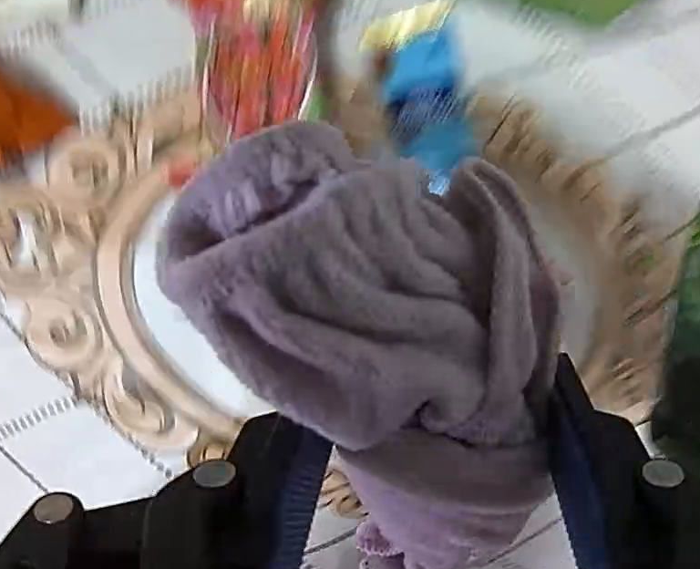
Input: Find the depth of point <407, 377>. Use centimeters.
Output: 9.0 cm or so.
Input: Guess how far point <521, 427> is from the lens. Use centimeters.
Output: Depth: 9.9 cm.
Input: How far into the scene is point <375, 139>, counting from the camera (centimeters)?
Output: The camera is 25.9 cm from point <375, 139>.
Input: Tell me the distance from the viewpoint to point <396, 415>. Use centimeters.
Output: 9.2 cm, roughly.
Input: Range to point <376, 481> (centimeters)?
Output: It's about 9.9 cm away.
